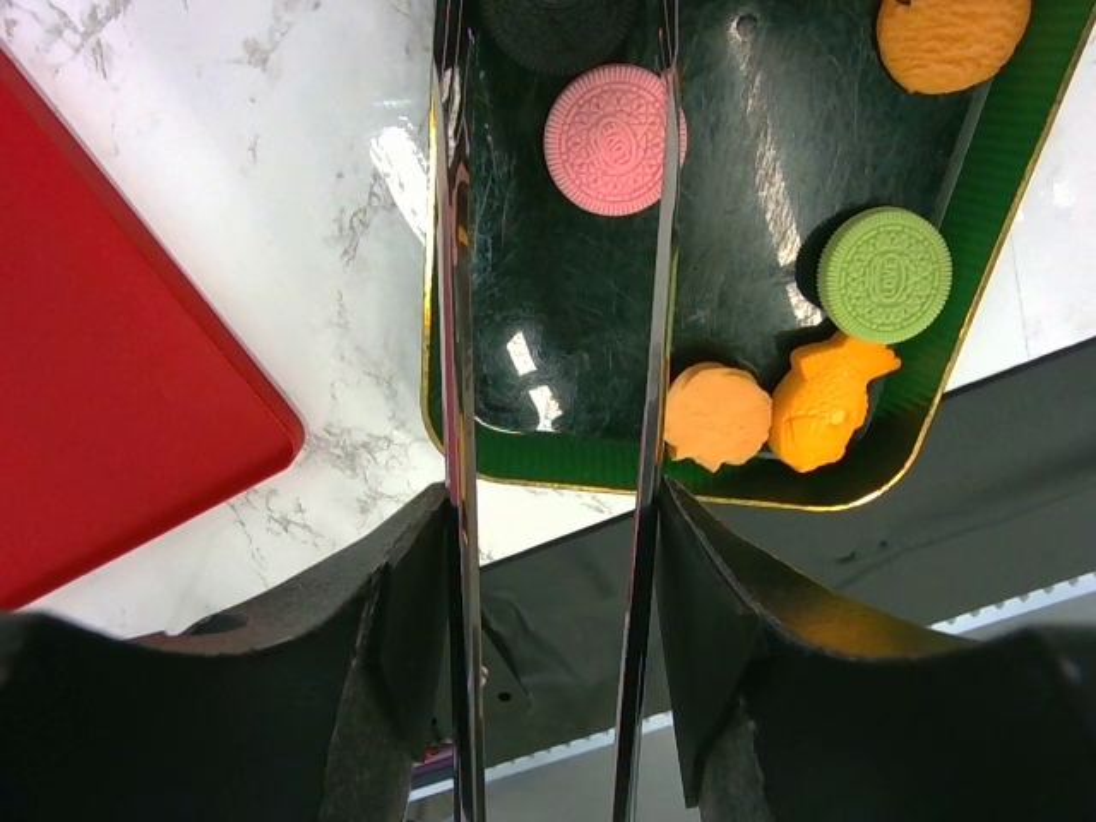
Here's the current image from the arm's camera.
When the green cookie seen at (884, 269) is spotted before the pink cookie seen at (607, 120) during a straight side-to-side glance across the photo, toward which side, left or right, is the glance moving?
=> left
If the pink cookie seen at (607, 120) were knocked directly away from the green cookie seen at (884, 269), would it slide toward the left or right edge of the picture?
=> left
